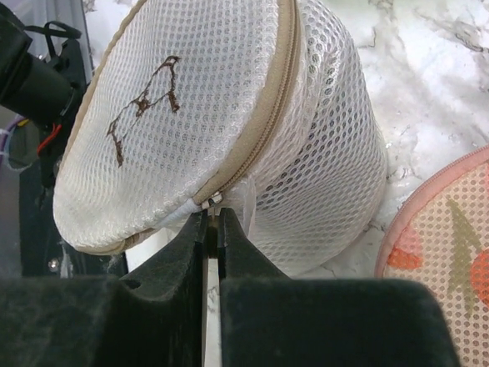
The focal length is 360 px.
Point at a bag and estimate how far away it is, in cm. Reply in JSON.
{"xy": [227, 123], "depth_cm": 13.1}
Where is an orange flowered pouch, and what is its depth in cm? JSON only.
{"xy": [481, 241], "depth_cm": 15.8}
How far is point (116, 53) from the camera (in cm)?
20.6
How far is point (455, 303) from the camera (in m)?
0.16
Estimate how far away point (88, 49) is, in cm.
44.4
